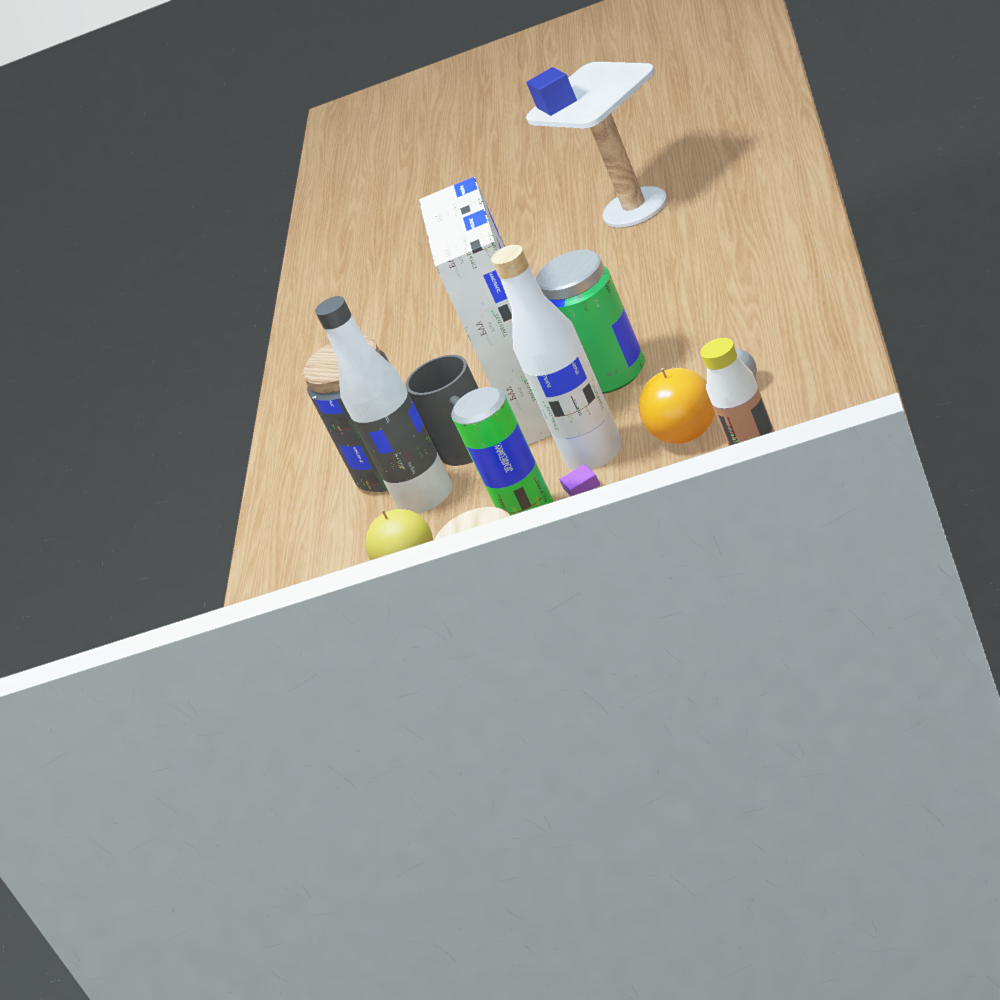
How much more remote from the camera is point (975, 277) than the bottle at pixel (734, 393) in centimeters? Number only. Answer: 168
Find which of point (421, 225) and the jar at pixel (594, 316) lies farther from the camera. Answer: point (421, 225)
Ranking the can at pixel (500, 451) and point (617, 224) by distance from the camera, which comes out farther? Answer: point (617, 224)
